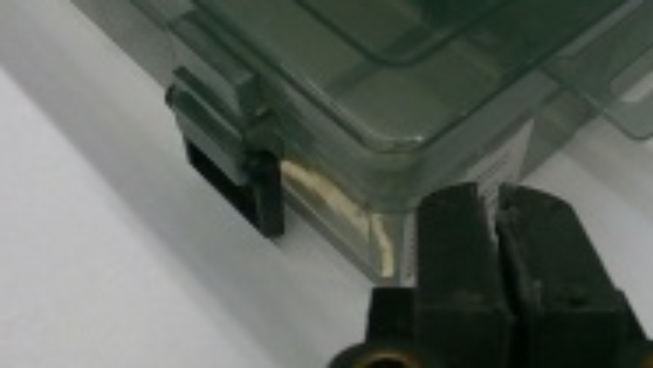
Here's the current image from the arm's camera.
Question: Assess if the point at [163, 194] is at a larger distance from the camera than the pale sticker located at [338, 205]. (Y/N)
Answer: Y.

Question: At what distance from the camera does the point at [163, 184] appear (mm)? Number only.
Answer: 170

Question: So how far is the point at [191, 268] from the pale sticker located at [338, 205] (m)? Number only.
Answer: 0.036

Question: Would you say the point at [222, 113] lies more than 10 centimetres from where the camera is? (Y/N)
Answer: Y.

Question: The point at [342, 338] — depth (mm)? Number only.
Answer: 146

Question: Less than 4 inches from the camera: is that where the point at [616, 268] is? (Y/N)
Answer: N.

